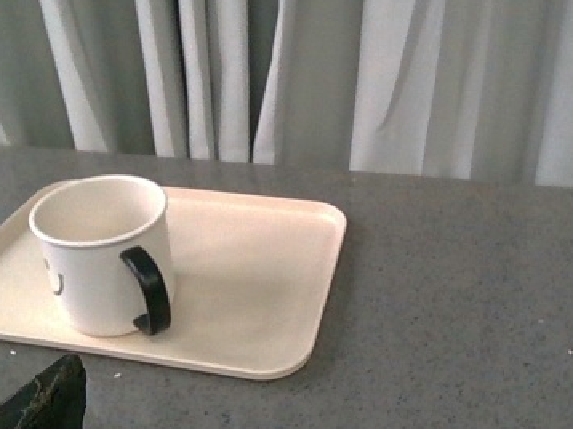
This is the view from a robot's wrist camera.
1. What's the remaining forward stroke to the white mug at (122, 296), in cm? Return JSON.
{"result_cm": 28.1}
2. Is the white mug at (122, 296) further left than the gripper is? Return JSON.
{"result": true}
